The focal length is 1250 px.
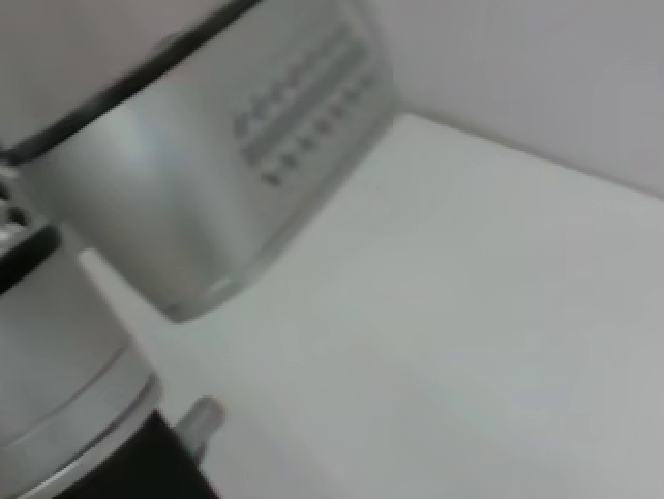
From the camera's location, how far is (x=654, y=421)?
1.615 feet

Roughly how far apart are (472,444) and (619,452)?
0.196 ft

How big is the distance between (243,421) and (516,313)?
0.136m

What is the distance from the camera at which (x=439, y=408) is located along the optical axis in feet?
1.766

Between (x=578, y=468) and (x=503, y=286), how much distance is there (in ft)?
0.459

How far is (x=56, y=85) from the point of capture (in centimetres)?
102.2

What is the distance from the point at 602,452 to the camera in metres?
0.485

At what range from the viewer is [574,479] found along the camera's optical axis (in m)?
0.477

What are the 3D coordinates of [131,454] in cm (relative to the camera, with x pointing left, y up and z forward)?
(4.7, -4.8, 29.1)

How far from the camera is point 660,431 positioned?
0.487 metres

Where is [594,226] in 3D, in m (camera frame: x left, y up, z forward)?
(-0.129, 0.011, 0.627)

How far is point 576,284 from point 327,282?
0.445ft

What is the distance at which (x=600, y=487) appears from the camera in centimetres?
47.0

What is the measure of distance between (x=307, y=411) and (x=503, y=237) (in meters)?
0.148

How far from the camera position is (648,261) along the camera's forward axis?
1.926ft

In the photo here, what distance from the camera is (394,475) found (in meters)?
0.510

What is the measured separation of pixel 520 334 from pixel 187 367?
17.3 cm

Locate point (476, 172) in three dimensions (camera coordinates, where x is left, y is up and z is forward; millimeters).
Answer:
(-81, 43, 712)
